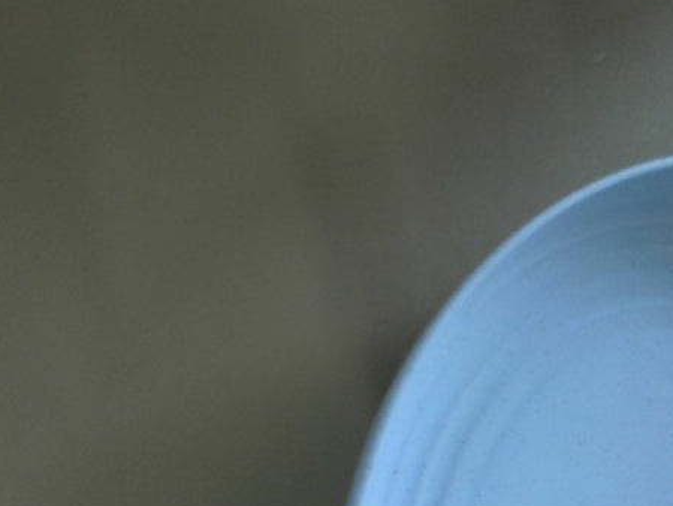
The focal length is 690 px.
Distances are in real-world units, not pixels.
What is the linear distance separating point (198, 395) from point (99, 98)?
0.094 m

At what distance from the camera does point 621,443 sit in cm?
20.2

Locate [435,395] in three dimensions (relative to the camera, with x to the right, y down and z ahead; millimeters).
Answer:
(26, 37, 184)

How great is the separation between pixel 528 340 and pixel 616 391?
0.105ft

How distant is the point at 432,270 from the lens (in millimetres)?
213

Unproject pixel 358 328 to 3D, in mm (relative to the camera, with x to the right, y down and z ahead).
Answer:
(6, 23, 208)

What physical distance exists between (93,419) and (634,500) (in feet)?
0.514

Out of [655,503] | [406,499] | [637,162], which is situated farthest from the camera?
[637,162]

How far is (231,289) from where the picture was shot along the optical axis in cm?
20.5

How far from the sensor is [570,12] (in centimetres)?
22.7

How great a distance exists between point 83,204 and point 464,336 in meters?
0.116

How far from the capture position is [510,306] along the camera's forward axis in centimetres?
19.0

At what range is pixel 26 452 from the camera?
0.636ft

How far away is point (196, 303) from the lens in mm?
203

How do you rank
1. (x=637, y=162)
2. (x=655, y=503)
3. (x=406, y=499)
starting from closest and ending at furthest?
(x=406, y=499) < (x=655, y=503) < (x=637, y=162)

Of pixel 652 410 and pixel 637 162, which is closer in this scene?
pixel 652 410

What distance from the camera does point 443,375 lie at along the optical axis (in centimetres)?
18.4

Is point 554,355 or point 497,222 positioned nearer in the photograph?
point 554,355

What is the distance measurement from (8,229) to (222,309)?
0.067 metres

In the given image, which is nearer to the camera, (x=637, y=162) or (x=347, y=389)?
(x=347, y=389)

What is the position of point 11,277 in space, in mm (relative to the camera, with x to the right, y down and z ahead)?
(-95, 7, 197)

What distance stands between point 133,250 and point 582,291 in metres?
0.129

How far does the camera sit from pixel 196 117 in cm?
20.8
